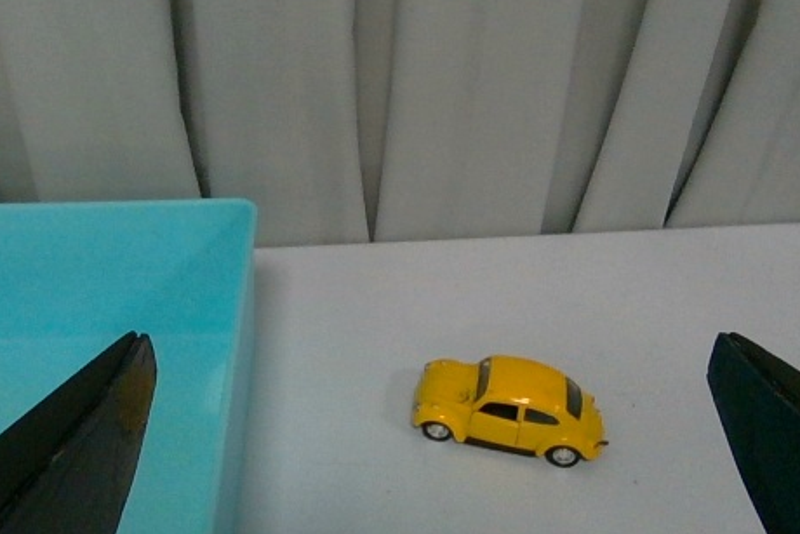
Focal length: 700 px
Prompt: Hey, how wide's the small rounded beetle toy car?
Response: Just about 50 mm.

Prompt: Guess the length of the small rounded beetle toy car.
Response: Probably 103 mm.

